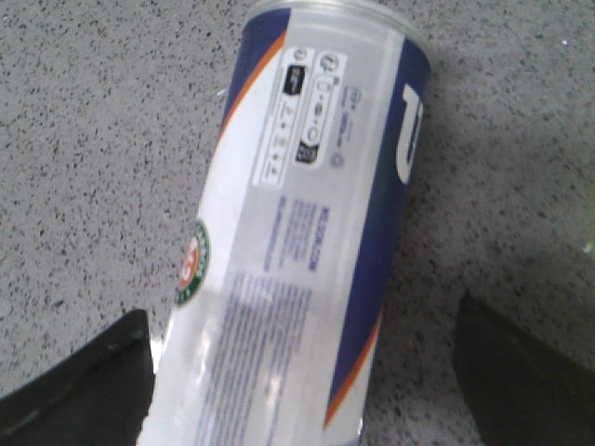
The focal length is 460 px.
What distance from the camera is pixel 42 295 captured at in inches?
8.97

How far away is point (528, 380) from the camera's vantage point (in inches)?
3.25

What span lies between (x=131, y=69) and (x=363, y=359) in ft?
0.618

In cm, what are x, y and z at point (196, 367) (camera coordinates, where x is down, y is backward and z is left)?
(4.7, -13.8, 2.9)

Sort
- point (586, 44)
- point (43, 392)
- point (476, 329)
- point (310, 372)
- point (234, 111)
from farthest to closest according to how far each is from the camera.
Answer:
1. point (586, 44)
2. point (234, 111)
3. point (310, 372)
4. point (476, 329)
5. point (43, 392)

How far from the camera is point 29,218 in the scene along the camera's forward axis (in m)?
0.236

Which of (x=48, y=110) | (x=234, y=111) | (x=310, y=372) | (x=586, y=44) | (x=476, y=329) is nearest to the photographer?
(x=476, y=329)

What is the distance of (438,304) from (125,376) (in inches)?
5.44

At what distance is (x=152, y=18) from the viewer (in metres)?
0.246

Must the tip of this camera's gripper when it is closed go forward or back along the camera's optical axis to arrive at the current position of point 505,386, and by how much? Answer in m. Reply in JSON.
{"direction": "back", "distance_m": 0.025}

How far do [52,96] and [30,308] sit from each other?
111 millimetres

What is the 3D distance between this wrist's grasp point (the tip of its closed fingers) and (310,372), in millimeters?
26

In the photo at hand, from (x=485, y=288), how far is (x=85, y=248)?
0.615ft

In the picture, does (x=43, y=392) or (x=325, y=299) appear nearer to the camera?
(x=43, y=392)

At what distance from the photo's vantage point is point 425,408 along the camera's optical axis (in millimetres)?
190

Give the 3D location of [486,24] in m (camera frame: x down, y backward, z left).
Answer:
(-0.087, -0.215, -0.089)

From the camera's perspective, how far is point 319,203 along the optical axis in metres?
0.141

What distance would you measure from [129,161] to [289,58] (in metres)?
0.119

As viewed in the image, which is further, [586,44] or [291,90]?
[586,44]

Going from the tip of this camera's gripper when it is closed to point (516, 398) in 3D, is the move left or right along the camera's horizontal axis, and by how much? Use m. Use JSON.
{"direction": "right", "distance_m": 0.039}

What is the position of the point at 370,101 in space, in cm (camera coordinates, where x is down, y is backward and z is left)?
(-3.6, -14.8, -2.4)

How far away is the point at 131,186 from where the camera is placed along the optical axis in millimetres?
230

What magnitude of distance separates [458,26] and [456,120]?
4.6cm

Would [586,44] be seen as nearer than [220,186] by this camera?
No

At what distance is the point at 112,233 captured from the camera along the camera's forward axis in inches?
8.95

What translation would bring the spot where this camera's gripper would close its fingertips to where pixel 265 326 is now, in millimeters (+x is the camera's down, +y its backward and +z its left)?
(2, -20, 12)

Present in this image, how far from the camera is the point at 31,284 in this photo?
0.230 metres
